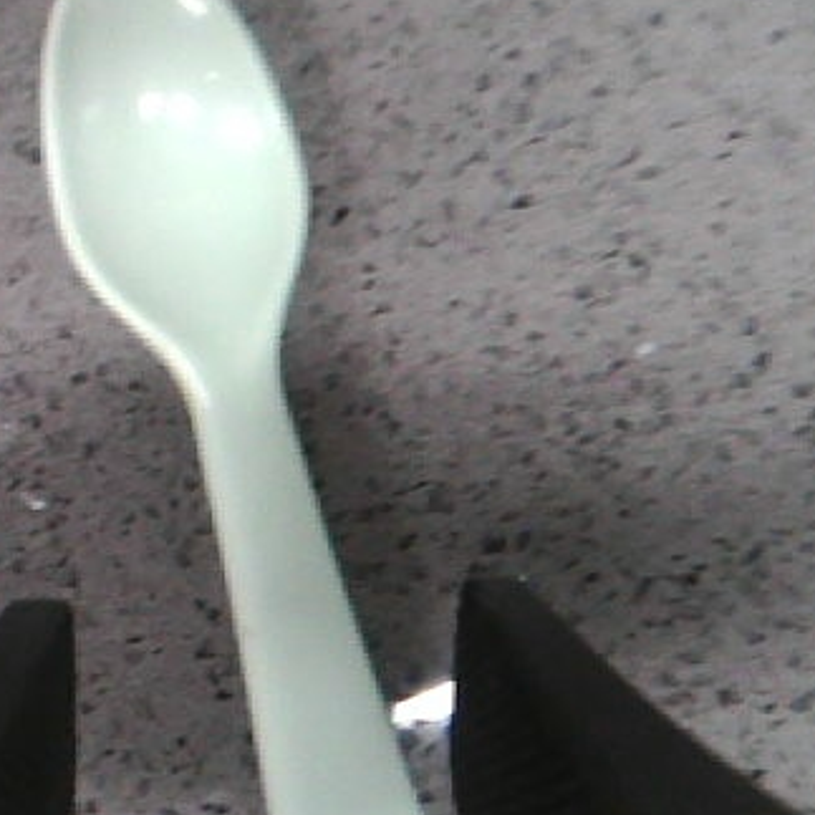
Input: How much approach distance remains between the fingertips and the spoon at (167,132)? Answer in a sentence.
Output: Only counting the approach direction, the spoon at (167,132) is forward of the fingertip plane by 0.059 meters.
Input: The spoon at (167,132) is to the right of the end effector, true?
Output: no
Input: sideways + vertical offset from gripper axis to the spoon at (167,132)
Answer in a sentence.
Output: In the tool frame, pointing the fingers straight at the spoon at (167,132) calls for a shift of 0.012 meters left and 0.040 meters up.
